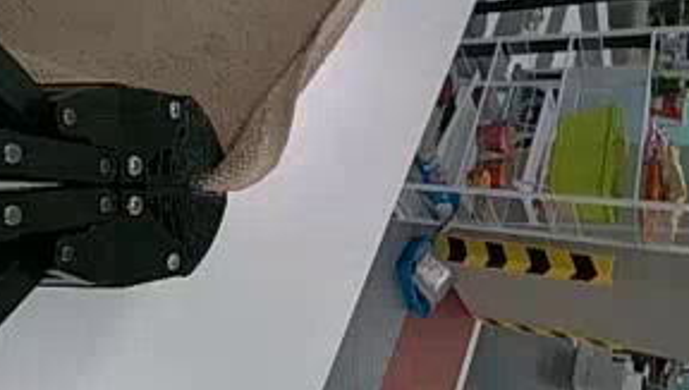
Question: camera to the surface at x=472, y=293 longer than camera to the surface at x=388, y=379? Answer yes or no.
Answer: Yes

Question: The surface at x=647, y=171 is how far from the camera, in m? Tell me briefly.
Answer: Looks like 1.46 meters.

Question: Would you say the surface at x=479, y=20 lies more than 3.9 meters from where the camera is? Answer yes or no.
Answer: No

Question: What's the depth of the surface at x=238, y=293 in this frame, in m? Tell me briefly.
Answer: Approximately 0.34 meters.

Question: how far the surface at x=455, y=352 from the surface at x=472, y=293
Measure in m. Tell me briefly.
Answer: Just about 0.37 meters.

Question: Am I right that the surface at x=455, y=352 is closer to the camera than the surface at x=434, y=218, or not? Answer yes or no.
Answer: No

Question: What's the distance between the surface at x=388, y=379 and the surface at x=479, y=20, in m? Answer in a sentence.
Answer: I get 1.83 meters.

